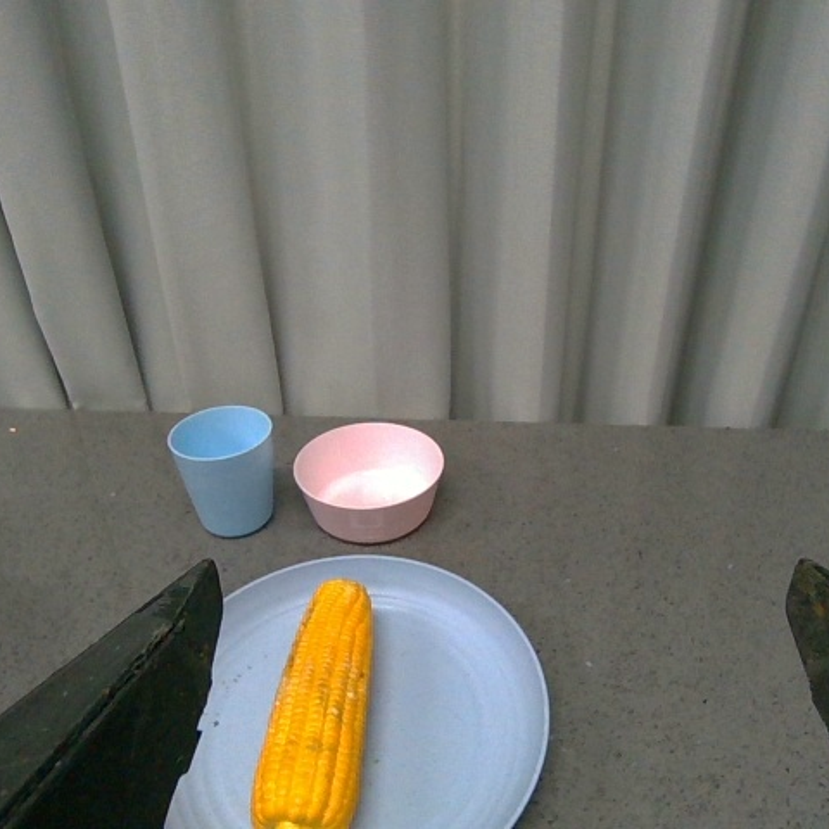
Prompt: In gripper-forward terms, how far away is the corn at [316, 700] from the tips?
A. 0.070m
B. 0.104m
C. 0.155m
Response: C

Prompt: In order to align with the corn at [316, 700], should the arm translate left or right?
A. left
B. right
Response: A

